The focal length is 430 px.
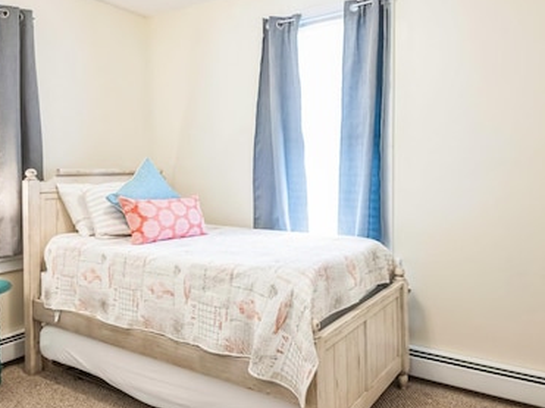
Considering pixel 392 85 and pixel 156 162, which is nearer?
pixel 392 85

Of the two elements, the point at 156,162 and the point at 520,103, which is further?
the point at 156,162

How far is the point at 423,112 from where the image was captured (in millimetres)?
2383

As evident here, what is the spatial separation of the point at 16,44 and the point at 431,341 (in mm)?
3071

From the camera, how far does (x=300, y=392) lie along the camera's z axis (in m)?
1.62

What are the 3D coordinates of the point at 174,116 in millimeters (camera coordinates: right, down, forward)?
(-799, -729, 3510)

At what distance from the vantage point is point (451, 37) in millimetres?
2253

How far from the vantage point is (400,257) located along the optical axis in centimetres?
253

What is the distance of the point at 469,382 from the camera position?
7.66 ft

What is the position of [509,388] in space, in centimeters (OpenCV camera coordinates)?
(122, 94, 222)

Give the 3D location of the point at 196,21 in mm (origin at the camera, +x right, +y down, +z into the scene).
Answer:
(-600, -1458, 3310)

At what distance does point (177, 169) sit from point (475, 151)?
89.8 inches

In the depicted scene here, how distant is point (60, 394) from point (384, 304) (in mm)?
1793

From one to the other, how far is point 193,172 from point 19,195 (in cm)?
118

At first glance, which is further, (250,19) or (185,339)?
(250,19)

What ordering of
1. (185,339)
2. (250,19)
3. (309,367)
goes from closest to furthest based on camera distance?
(309,367)
(185,339)
(250,19)

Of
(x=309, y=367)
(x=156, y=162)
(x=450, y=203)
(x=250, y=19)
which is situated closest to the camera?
(x=309, y=367)

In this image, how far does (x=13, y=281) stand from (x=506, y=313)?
294cm

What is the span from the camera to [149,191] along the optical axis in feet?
9.29

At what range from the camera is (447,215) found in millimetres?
2357

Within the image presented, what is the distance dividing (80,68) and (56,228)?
1.18 m

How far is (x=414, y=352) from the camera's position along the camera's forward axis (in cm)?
250

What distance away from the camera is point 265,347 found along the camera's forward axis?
173cm
